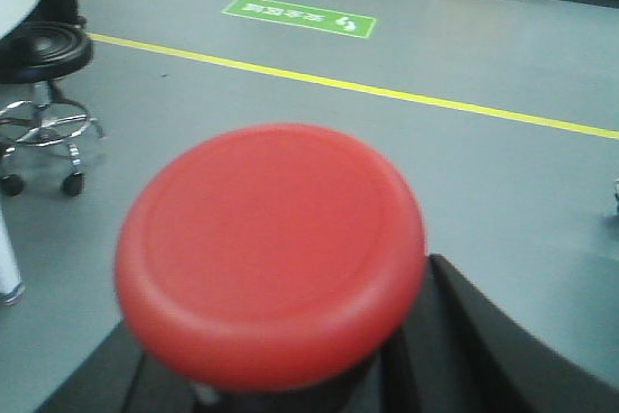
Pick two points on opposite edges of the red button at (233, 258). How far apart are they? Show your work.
Real span ≈ 4.1 cm
Edge pixels: (117, 258), (424, 258)
Span in pixels = 424 − 117 = 307 px
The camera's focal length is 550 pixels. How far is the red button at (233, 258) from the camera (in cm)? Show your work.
Distance = focal length × real span / span in pixels = 550 × 4.1 / 307 = 7.3 cm
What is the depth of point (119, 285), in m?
0.081
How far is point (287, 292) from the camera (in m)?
0.068
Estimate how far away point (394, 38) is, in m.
2.782
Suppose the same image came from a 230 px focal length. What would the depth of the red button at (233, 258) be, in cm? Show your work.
Distance = focal length × real span / span in pixels = 230 × 4.1 / 307 = 3.1 cm
